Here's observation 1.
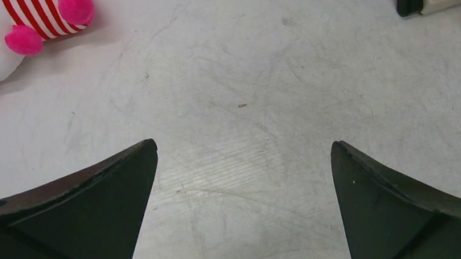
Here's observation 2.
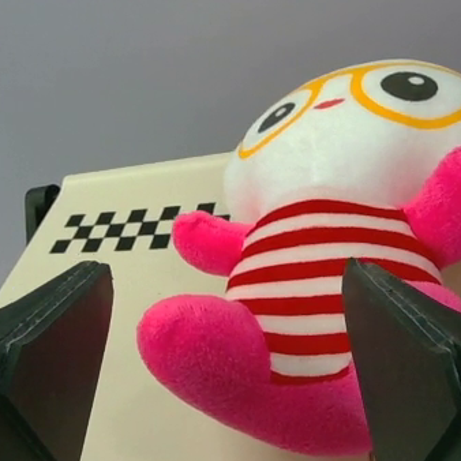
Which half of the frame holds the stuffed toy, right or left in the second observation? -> Right
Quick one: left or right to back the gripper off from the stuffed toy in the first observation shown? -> Right
